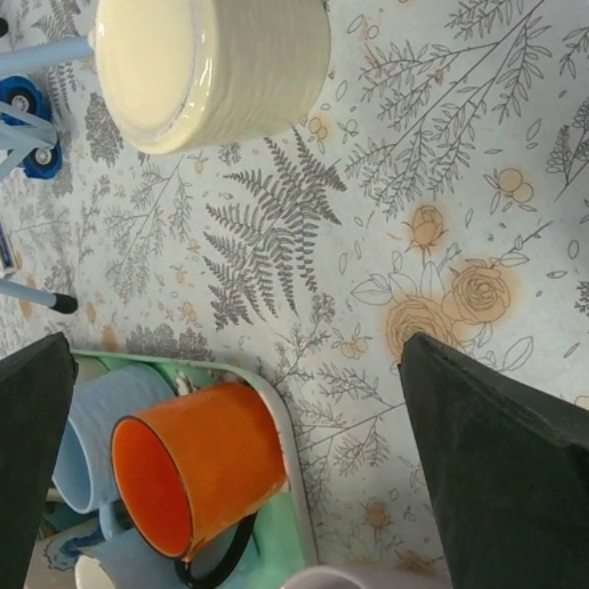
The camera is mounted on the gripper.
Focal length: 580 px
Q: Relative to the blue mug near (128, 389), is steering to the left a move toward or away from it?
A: toward
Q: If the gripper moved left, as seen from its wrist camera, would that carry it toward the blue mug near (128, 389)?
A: yes
